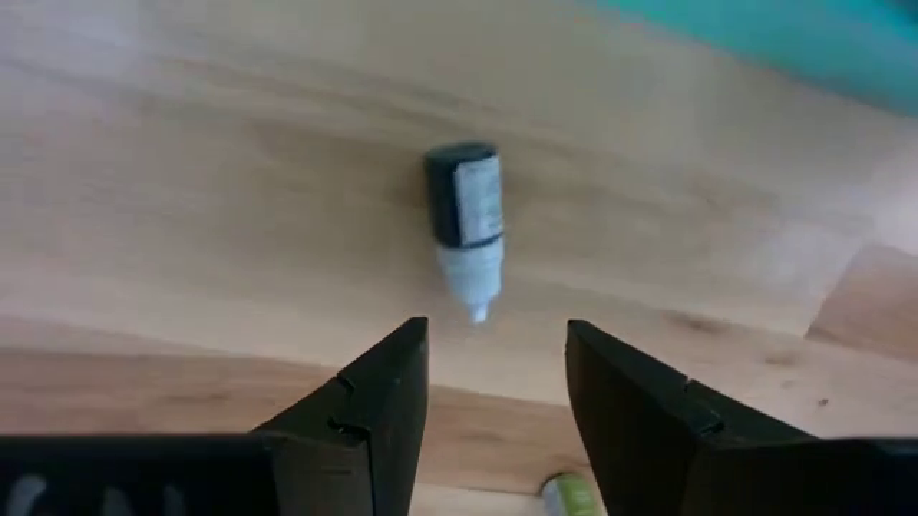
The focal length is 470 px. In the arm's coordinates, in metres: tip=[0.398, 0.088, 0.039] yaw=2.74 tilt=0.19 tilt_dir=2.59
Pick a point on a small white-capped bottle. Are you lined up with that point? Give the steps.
Small white-capped bottle: pixel (461, 164)
Where the gripper would land: (488, 308)
Gap right in the image: about -0.008 m
Gap up in the image: about 0.040 m
Image right, in the arm's axes = (cos(yaw), sin(yaw)) = (cos(2.74), sin(2.74)) = (-0.920, 0.391)
Image up, in the arm's axes = (-sin(yaw), cos(yaw)) = (-0.391, -0.920)
Move = gap right * image right + gap up * image up = -0.008 * (-0.920, 0.391) + 0.040 * (-0.391, -0.920) = (-0.008, -0.040) m
Goal = tip + move = (0.398, 0.088) + (-0.008, -0.040) = (0.390, 0.048) m
Distance to move = sqrt((-0.008)^2 + (-0.040)^2) = 0.041 m
Lined up (within 0.02 m)? 0.041 >= 0.02, so no
